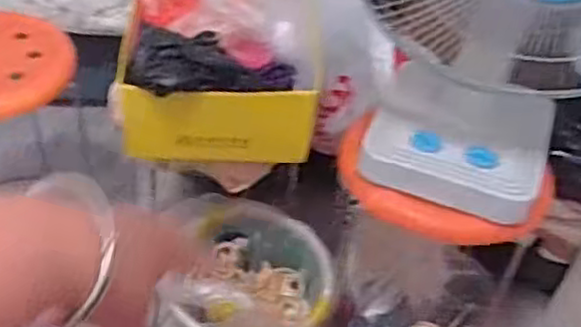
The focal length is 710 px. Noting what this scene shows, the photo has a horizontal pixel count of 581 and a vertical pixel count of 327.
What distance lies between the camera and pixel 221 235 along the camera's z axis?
1.106 m

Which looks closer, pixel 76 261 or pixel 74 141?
pixel 76 261

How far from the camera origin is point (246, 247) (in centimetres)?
113.0

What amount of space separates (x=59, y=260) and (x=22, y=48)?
3.207 feet

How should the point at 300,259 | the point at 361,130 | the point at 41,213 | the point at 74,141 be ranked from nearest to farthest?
1. the point at 41,213
2. the point at 361,130
3. the point at 300,259
4. the point at 74,141

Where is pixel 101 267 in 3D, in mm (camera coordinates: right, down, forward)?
(-76, 42, 278)

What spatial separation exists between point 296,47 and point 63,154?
2.018ft

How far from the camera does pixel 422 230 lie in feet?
3.054

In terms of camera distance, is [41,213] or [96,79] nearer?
[41,213]

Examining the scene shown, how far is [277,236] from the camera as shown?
1.168 m

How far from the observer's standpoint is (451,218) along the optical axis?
36.23 inches

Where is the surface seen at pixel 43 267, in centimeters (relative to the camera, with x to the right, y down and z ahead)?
(-9.2, 3.9, 25.7)

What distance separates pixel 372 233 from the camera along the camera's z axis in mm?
1307

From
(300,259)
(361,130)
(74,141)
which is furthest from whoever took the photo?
(74,141)

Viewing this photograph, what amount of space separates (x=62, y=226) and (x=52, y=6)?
4.505 ft

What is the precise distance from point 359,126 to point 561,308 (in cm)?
58.0

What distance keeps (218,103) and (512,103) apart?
424mm

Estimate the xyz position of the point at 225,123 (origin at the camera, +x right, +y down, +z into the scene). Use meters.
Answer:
(-0.082, -0.051, 0.904)

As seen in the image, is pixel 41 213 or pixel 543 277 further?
pixel 543 277

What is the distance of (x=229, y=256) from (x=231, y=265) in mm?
14

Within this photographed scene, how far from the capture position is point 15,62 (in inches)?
44.03

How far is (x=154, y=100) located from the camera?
2.911ft

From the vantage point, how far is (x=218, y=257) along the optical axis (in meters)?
1.112
